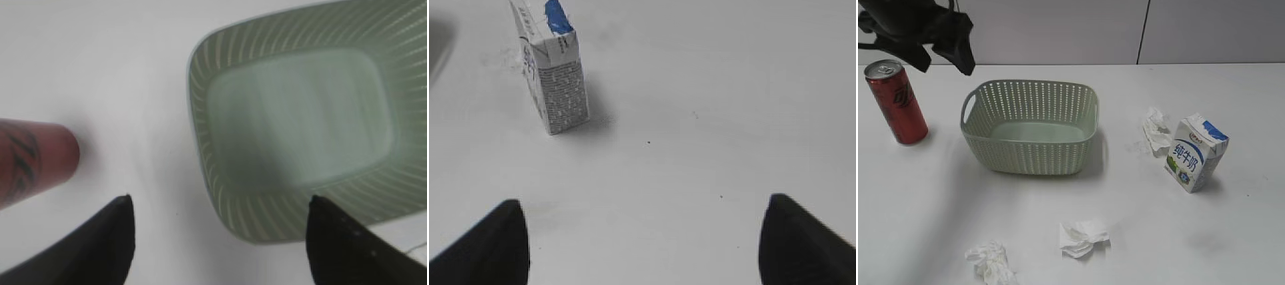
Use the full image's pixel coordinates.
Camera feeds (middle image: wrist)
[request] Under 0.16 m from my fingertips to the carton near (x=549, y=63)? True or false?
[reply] false
